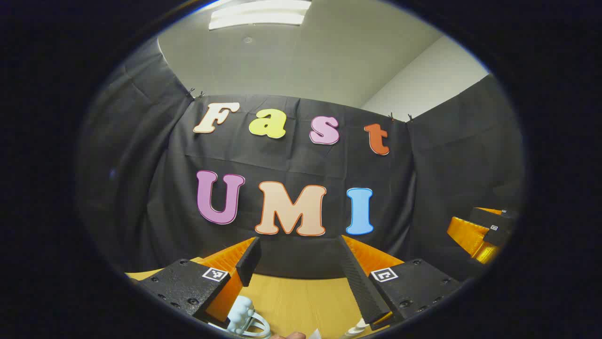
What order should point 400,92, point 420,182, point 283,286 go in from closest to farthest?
point 283,286
point 420,182
point 400,92

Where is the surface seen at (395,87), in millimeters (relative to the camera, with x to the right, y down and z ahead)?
(1309, -1340, 1446)

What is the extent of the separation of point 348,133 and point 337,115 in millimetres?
169

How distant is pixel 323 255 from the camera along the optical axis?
65.0 cm

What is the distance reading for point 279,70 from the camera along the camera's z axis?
186.5 cm

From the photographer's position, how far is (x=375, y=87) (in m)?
1.77

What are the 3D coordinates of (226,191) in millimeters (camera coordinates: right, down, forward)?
(-371, 108, 685)

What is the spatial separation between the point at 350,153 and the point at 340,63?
1.79 meters

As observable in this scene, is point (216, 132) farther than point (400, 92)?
No

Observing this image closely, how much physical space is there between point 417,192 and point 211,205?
3.880 ft

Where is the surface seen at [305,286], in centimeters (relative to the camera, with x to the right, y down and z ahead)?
(2.7, 63.8, 54.6)

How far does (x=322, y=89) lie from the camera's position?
2.20 metres

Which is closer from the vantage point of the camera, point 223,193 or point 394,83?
point 223,193

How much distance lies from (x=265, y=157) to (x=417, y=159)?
3.192 feet

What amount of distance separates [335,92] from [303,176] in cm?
219.4

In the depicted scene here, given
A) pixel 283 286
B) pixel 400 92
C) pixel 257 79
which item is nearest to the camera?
pixel 283 286

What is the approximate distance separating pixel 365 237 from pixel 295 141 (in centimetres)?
71.1

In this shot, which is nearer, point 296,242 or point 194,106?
point 296,242

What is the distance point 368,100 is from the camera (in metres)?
2.13

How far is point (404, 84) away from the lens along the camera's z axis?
1.25m

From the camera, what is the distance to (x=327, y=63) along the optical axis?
1589 millimetres

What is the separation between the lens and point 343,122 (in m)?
0.90

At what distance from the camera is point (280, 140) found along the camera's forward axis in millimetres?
811
